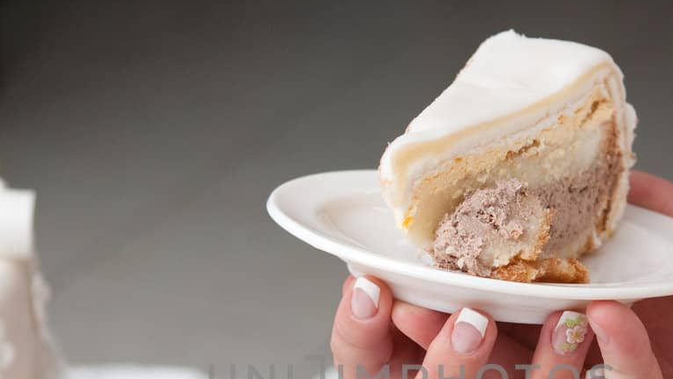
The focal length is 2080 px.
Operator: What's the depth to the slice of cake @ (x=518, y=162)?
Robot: 26.7in
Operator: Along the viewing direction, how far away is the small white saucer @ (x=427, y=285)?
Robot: 23.6in
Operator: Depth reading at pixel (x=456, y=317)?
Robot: 23.8in
